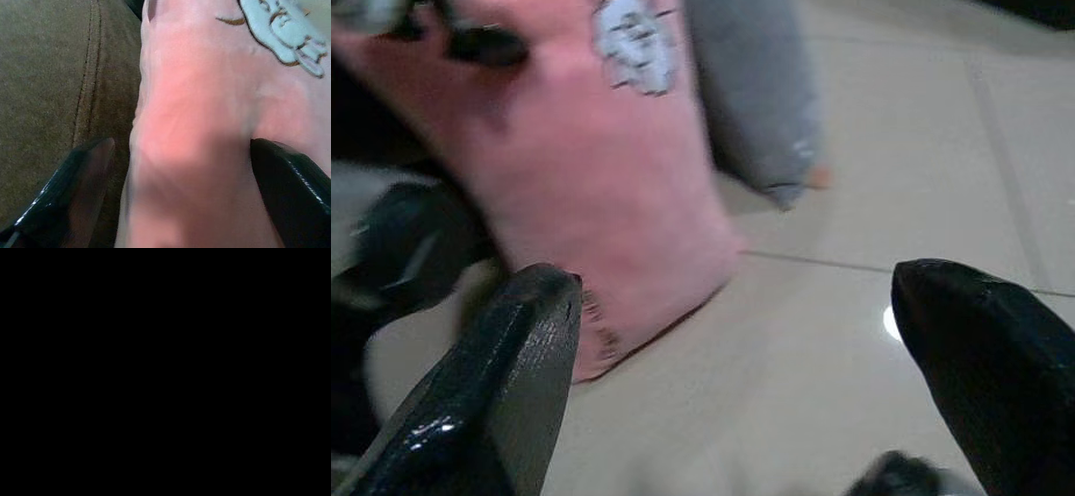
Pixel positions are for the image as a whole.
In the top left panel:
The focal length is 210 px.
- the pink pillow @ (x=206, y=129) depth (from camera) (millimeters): 93
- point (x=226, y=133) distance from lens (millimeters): 94
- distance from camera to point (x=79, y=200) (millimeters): 66
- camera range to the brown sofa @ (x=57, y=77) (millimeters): 141
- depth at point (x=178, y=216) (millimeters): 83
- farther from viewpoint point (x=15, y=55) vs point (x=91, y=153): point (x=15, y=55)
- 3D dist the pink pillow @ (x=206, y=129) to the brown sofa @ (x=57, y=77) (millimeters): 108
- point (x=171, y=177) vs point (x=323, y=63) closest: point (x=171, y=177)
